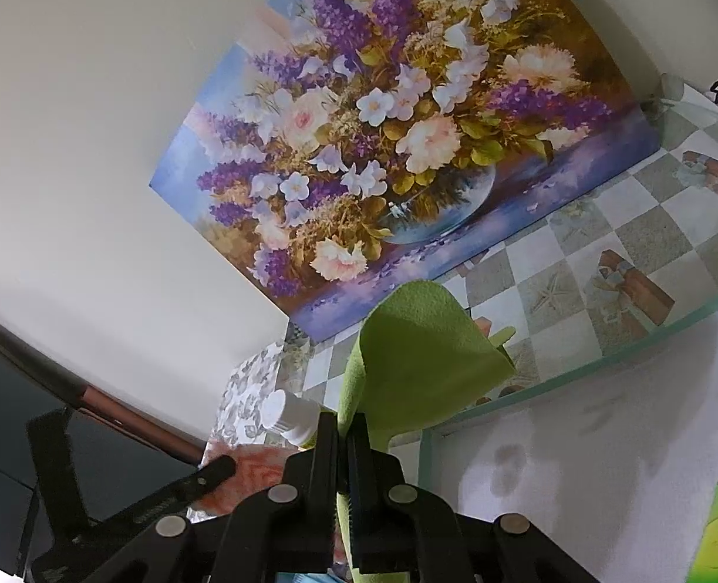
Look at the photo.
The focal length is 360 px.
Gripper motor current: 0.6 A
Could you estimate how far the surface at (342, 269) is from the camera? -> approximately 19.6 inches
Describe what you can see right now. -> My dark gripper is at a green cloth in front of a flower painting, with a pale, green-rimmed tray on a checkered surface to the right.
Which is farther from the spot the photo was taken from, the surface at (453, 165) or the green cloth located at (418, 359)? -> the surface at (453, 165)
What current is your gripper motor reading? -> My gripper motor current reads 0.6 A.
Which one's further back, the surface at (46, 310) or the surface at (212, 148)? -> the surface at (46, 310)
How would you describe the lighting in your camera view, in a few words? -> Dim and somewhat uneven
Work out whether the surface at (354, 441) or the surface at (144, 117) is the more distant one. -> the surface at (144, 117)
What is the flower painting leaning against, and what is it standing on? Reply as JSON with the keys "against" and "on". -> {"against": "wall", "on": "checkered surface"}
